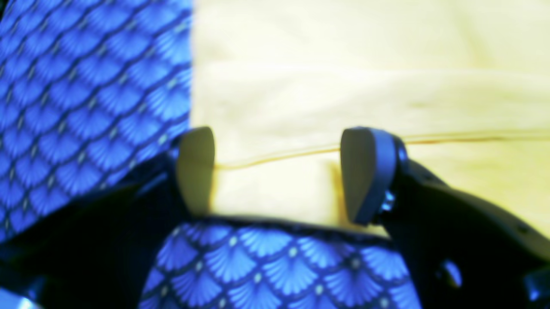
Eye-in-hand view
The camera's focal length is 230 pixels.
Q1. I'd like the distance from the camera to the point at 289,59. Use cm.
A1. around 15.1cm

Q2. What is the direct line distance between the point at 289,59 and the point at 480,105? Use cm.
A2. around 12.0cm

Q3. How far does the camera sit from the point at 113,86? Use cm.
A3. around 16.3cm

Q4. Quick check: how far is the point at 387,271 from the point at 223,31? Use cm.
A4. around 18.4cm

